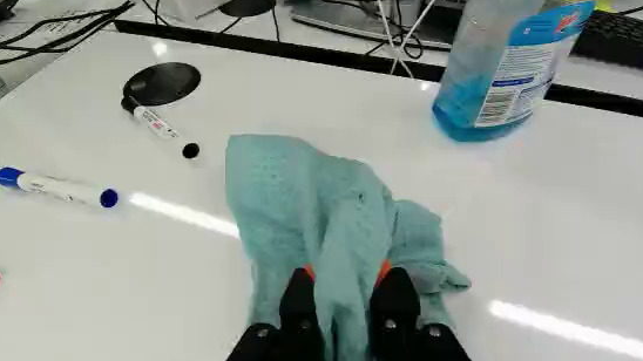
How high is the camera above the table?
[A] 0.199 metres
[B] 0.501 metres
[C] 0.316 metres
A

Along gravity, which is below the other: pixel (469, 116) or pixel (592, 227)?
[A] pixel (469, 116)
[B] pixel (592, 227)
B

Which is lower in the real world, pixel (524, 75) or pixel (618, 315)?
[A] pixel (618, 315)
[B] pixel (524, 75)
A

